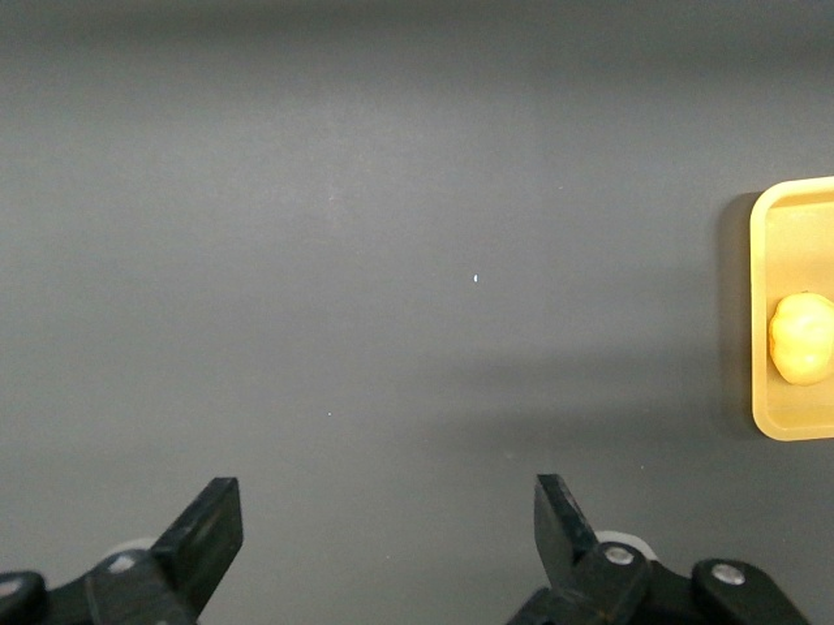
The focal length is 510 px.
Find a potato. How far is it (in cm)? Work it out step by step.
Pixel: (803, 335)
Edge pixels: (801, 293), (801, 384)
Apparent size = 384 - 293 = 91 px
Actual size ~ 9.1 cm
Distance = focal length * actual size / apparent size = 510 * 9.1 / 91 = 51.0 cm
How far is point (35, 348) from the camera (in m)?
0.564
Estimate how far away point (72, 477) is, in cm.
58.5
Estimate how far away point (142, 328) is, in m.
0.556
